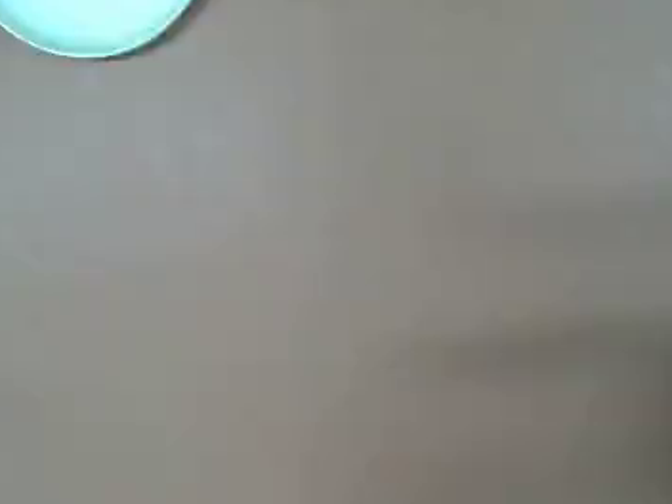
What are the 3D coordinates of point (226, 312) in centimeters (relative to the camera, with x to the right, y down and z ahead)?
(-8.1, 4.5, 55.1)

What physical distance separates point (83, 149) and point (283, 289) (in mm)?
173

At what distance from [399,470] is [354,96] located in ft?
0.920

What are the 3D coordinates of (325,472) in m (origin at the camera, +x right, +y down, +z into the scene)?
(-0.008, 0.172, 0.561)

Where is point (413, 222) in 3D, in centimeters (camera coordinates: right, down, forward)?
(5.6, -2.0, 54.0)

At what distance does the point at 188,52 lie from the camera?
20.97 inches

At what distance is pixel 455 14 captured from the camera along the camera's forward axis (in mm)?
525

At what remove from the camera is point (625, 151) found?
531mm

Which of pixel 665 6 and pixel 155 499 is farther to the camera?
pixel 155 499

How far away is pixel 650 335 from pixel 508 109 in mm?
197

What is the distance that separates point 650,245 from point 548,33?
166 millimetres

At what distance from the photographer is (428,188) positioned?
53.7 cm

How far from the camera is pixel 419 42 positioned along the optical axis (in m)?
0.528

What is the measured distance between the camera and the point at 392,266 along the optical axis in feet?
1.784

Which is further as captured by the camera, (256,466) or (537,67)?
(256,466)

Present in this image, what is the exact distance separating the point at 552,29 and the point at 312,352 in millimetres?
283

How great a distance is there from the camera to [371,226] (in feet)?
1.776

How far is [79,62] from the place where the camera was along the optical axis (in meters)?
0.536

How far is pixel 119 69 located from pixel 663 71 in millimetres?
378

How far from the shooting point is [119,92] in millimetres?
537
